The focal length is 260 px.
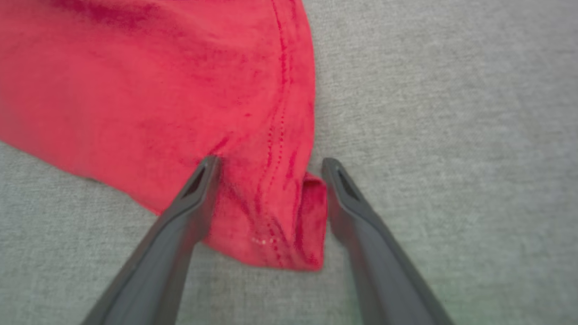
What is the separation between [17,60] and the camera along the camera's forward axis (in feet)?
0.434

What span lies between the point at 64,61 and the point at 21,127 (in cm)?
4.3

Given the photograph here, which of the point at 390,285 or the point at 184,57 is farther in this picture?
the point at 184,57

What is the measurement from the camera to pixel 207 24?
130 millimetres

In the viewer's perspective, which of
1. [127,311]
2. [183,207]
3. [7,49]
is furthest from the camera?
[7,49]

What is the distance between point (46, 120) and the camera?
0.402ft

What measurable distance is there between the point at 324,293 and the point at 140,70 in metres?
0.132

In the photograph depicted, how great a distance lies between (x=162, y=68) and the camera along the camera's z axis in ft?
0.412

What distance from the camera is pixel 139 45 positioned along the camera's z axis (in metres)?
0.131

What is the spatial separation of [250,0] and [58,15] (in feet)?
0.383

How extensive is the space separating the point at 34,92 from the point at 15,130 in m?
0.023

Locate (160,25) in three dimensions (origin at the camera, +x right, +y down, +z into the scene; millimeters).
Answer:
(-68, -73, 129)

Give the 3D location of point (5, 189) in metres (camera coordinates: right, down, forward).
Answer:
(-0.139, 0.014, 0.114)

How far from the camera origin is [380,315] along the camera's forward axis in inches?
2.38

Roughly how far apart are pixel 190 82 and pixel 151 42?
1.47 inches

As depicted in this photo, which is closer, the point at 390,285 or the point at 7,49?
the point at 390,285

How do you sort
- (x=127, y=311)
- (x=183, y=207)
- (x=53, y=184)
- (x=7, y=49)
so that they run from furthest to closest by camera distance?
(x=7, y=49)
(x=53, y=184)
(x=183, y=207)
(x=127, y=311)

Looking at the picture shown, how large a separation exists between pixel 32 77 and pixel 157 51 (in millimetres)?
76

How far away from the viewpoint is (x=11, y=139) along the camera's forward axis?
124mm

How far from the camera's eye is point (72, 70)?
130mm

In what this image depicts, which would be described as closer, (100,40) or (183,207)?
(183,207)

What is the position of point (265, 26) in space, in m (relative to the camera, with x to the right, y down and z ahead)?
(-0.012, -0.069, 0.127)

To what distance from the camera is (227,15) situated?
13.3 cm
